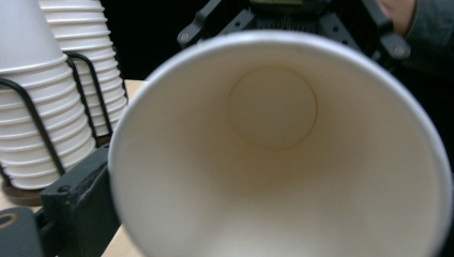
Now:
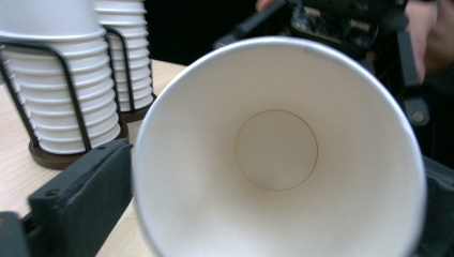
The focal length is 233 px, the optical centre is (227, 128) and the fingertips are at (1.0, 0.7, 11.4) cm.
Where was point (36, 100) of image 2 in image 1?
[0, 136]
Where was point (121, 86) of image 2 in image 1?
[94, 110]
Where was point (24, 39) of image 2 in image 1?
out of view
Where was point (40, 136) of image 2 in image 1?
[12, 174]
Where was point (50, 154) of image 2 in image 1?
[24, 191]
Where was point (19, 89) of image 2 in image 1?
out of view
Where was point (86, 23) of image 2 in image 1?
[45, 50]
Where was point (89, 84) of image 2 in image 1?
[57, 112]
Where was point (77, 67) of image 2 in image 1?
[41, 97]
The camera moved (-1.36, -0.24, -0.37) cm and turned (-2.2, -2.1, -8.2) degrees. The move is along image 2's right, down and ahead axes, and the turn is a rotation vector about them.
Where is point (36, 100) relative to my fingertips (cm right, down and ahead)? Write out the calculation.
Match in image 1: (0, 136)
Lens distortion: small
With the camera's turn undone = (0, 136) rotated by (2.2, 2.1, 8.2) degrees = (17, 96)
Disparity in x = 17 - 36 = -19 px
Pixels from centre = 17 - 227 = -210 px
Depth = (focal length * move right - pixels from centre * move ahead) / disparity = (233 * (-1.36) - (-210) * (-0.37)) / (-19) = (-316.88 - 77.7) / (-19) = -394.58 / (-19) = 20.8 cm
Right of the camera ≈ -17.2 cm
Down from the camera ≈ -2.6 cm
From the fingertips = (right, down, depth) - fingertips = (-17.2, -2.6, 20.8) - (1.0, 0.7, 11.4) = (-18.2, -3.3, 9.4) cm
Between the fingers? no
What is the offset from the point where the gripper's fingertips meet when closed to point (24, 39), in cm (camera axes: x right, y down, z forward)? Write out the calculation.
Match in image 1: out of view, so can't triangulate
Depth by eye ≈ 19.2 cm
Right of the camera ≈ -16.9 cm
Down from the camera ≈ -7.5 cm
From the fingertips = (right, down, depth) - fingertips = (-16.9, -7.5, 19.2) - (1.0, 0.7, 11.4) = (-17.9, -8.2, 7.8) cm
Between the fingers? no
